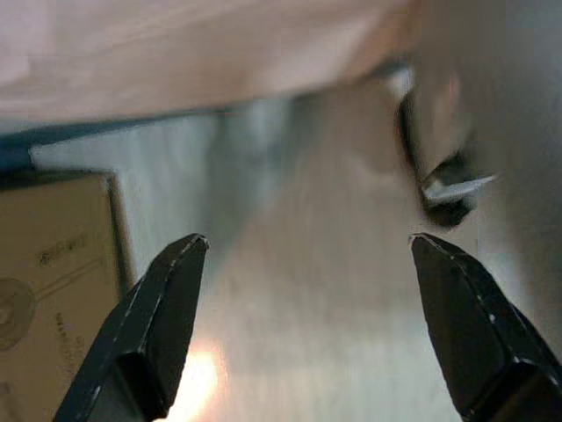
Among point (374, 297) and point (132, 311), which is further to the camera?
point (374, 297)

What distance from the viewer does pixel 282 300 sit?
611mm

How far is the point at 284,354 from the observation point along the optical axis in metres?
0.629

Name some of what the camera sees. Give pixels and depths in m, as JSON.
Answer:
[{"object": "cardboard box", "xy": [52, 281], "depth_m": 0.465}]

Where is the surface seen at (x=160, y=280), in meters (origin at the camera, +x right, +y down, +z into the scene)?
(-0.028, 0.016, 0.080)

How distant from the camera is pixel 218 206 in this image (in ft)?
1.987

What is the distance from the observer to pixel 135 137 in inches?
24.31

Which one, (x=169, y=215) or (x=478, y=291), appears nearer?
(x=478, y=291)

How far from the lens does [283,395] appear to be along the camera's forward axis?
64.6 centimetres

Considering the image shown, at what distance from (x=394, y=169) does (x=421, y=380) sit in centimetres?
34.2

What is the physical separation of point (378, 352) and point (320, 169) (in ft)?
1.029

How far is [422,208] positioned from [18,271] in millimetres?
534

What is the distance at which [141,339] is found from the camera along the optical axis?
6.7cm

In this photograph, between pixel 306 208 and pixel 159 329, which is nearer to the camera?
pixel 159 329

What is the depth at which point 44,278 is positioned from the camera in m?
0.453

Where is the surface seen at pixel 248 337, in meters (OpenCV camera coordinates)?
(-0.064, 0.228, 0.642)

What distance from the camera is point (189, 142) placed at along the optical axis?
0.596 meters

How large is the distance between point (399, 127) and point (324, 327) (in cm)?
34.2
